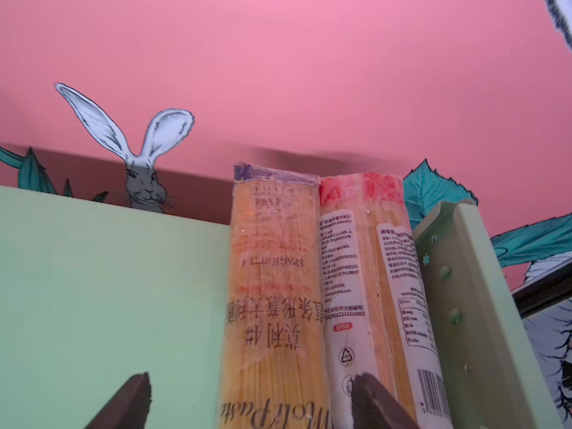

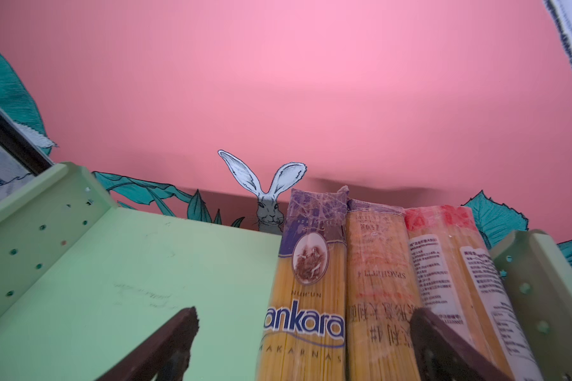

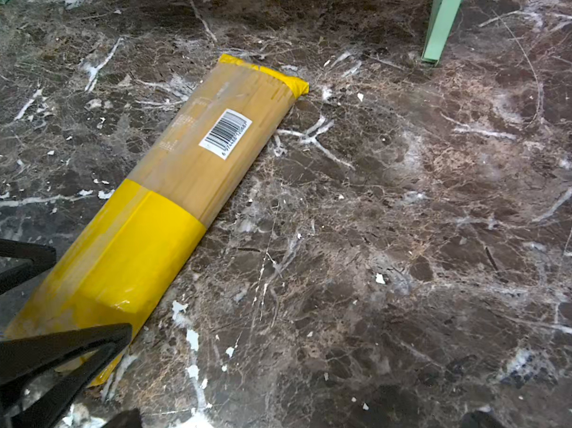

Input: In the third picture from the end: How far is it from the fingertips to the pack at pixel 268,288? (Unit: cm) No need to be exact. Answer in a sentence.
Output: That's about 11cm.
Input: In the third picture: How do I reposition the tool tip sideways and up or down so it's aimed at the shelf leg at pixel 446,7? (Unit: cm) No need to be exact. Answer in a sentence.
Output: Move the gripper 11cm to the right and 13cm up.
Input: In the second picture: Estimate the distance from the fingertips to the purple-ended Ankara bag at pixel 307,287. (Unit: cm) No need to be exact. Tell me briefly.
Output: 11cm.
